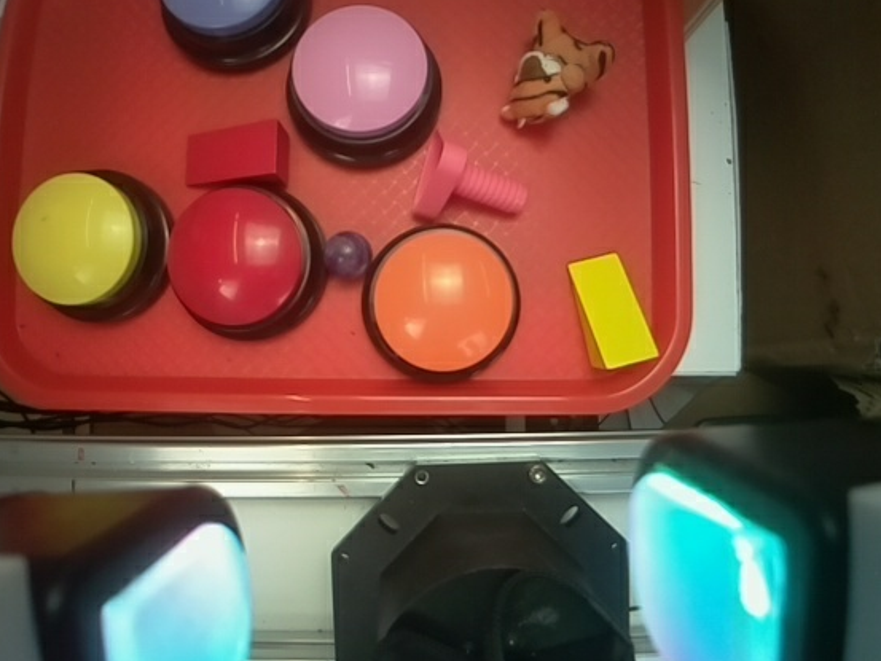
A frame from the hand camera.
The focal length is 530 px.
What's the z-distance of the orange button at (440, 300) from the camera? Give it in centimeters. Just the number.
28.0
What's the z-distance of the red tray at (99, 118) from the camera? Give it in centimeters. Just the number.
31.1
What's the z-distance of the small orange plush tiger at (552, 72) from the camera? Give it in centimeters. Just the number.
27.6
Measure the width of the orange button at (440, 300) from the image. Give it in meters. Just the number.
0.085
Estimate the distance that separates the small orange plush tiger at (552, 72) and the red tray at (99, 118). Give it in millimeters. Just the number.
273
